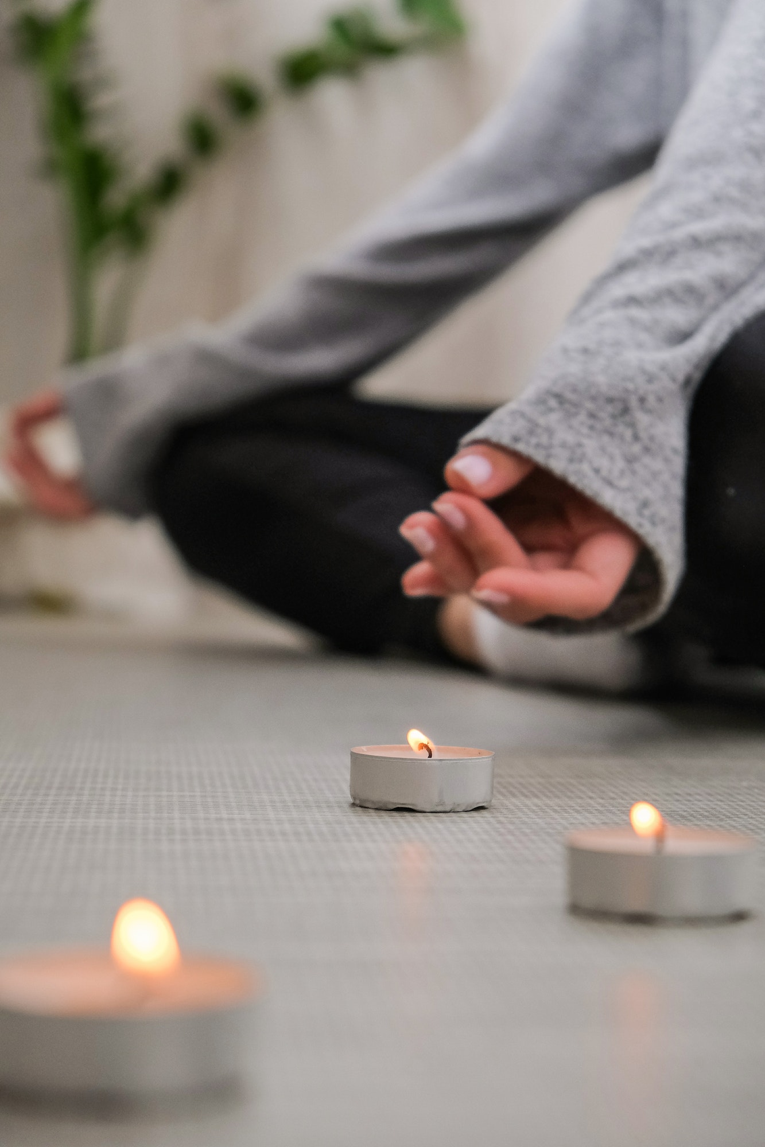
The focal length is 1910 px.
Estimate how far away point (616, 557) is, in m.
0.522
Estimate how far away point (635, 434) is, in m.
0.530
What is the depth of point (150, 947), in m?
0.328
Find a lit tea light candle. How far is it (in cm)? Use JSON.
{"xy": [660, 869], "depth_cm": 38.6}
